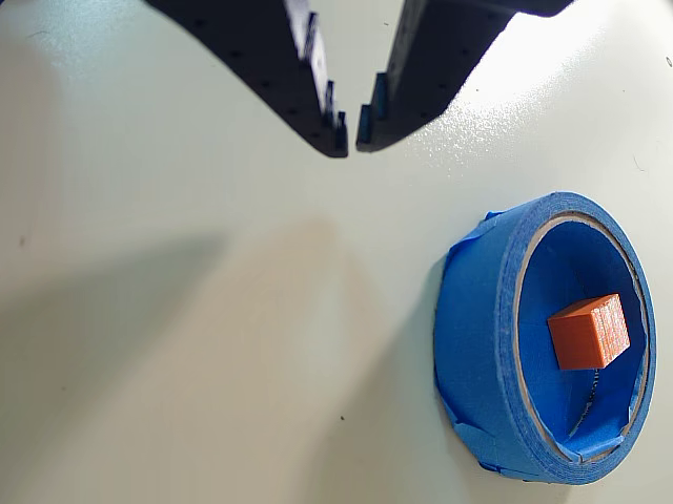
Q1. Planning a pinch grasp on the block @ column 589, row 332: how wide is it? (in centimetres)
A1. About 1.5 centimetres.

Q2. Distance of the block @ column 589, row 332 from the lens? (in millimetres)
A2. About 179 millimetres.

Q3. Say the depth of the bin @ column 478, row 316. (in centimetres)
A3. About 16.1 centimetres.

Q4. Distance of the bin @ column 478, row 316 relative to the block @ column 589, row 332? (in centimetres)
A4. About 3.0 centimetres.

